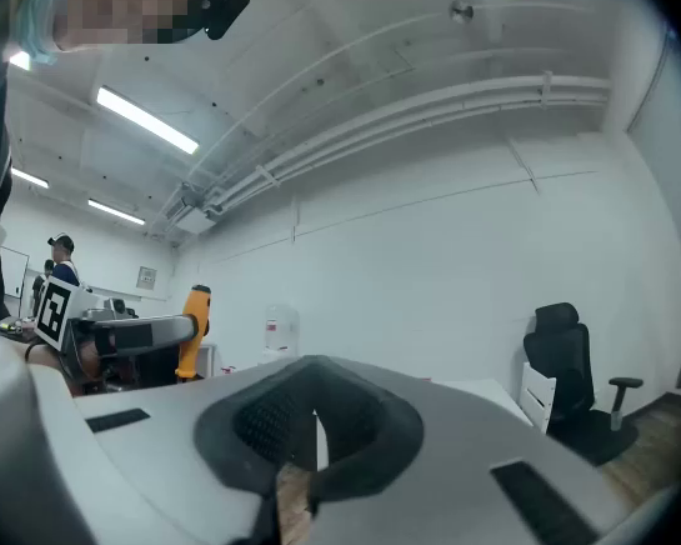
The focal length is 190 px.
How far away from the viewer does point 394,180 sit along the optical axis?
1.783 m

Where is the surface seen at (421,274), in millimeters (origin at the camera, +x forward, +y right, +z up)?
(1474, 651, -20)

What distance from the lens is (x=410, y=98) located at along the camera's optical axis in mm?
1140

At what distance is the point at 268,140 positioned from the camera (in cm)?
190.2

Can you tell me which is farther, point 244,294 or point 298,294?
point 244,294

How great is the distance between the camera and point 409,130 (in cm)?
140.9

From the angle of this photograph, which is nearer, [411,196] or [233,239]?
[411,196]

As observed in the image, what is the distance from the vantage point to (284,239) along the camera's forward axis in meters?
2.272

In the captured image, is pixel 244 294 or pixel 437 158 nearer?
pixel 437 158

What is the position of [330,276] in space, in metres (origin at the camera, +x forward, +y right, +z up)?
(1.851, -0.097, -0.044)

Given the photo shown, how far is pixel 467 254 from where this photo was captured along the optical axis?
133.8 centimetres

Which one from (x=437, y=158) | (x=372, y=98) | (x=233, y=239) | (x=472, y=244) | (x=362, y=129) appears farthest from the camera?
(x=233, y=239)

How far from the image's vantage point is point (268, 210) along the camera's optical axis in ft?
8.525

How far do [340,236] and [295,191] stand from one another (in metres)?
1.078

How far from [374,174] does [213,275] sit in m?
3.078

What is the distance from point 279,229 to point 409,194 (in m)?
1.638

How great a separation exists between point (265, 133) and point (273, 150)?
0.930ft

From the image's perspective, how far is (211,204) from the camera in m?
2.439

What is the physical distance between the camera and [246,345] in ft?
7.135

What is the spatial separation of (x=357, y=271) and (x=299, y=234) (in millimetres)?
904

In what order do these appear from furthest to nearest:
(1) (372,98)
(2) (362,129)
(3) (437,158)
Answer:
(1) (372,98) > (3) (437,158) > (2) (362,129)

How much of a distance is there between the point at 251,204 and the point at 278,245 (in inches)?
48.39

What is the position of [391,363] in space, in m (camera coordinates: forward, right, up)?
(1.416, 0.409, -0.713)
